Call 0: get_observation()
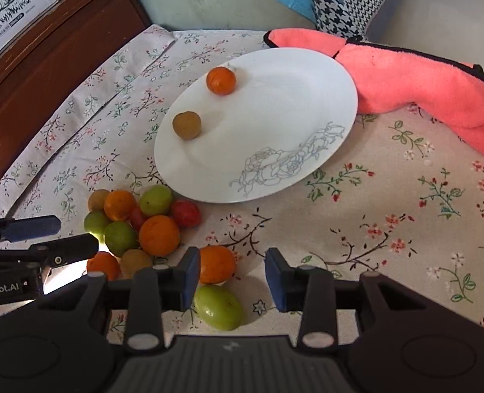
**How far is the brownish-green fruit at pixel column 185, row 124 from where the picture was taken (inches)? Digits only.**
11.1

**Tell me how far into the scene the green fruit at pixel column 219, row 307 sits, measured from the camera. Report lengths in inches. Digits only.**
7.0

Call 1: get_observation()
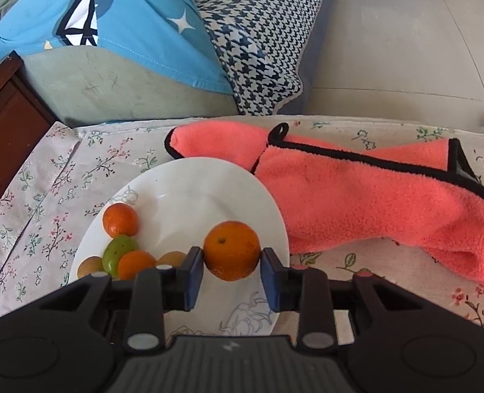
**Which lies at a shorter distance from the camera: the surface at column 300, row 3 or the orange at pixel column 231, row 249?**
orange at pixel column 231, row 249

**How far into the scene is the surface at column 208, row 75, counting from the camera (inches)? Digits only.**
12.0

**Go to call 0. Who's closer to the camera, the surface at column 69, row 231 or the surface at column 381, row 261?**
surface at column 381, row 261

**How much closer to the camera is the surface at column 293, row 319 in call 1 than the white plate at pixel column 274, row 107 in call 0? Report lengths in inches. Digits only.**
4.0

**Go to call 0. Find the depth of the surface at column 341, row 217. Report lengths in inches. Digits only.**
8.2

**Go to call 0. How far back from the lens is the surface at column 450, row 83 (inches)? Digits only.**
7.3

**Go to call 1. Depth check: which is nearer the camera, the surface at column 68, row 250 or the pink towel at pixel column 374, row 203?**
pink towel at pixel column 374, row 203

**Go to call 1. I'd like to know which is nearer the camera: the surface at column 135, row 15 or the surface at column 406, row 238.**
surface at column 406, row 238

